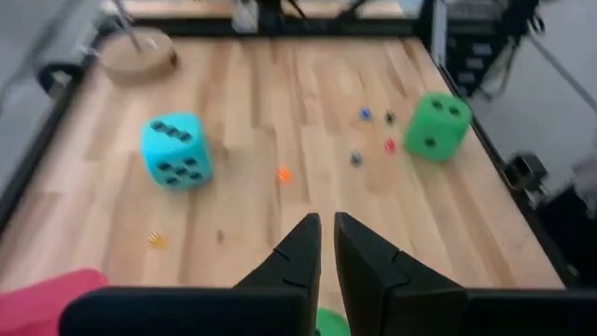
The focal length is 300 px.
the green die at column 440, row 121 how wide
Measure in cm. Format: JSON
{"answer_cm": 8.0}

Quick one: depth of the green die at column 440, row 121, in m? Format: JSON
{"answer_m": 0.453}

